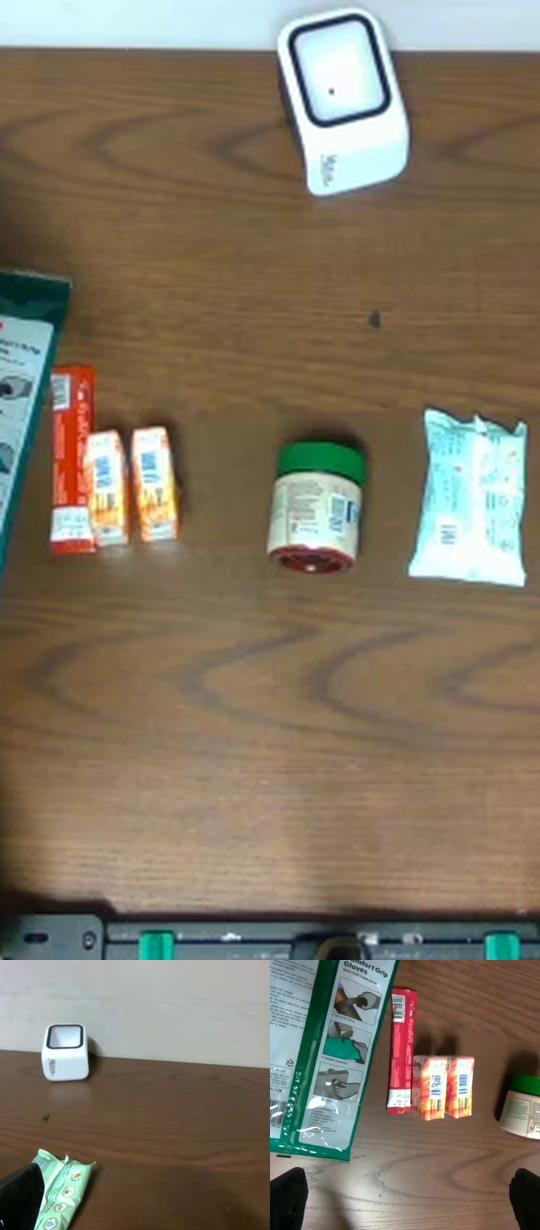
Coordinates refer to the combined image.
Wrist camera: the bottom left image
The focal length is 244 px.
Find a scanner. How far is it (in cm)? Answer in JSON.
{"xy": [66, 1051], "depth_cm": 47.8}
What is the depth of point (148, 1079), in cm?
53.0
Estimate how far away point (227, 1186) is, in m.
0.294
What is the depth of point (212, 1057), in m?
0.606
